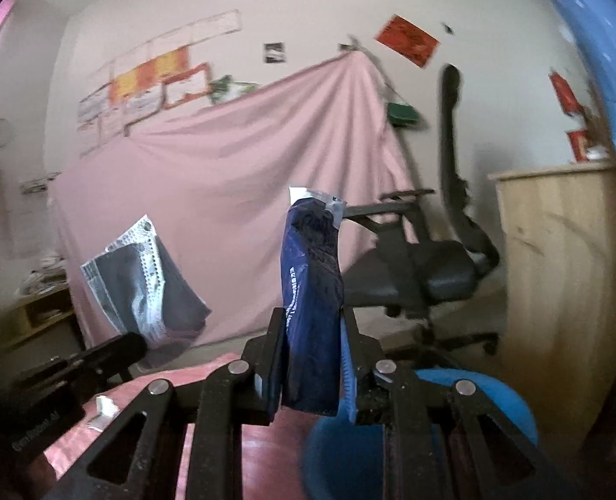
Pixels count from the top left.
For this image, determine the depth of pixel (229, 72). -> It's about 106.8 cm away.
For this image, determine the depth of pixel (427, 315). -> It's about 52.5 cm away.
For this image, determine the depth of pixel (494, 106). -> It's about 113.8 cm away.
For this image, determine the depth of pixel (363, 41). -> It's about 107.8 cm away.
